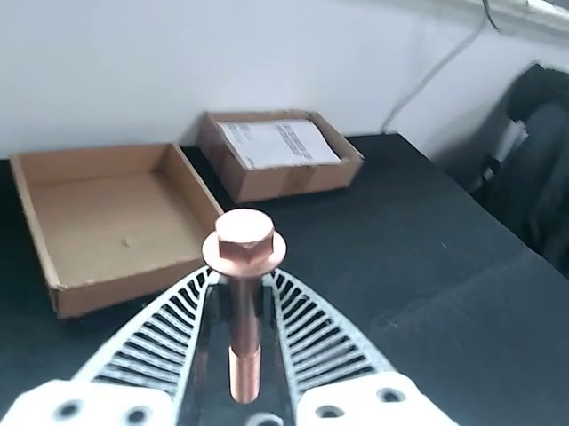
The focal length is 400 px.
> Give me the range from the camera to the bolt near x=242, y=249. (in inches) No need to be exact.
4
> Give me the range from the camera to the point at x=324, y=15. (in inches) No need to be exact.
18
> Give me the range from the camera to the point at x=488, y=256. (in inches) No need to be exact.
21
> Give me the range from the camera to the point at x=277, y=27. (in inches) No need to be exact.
17
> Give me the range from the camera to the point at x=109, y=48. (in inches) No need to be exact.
14
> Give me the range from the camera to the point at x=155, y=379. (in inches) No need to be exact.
3
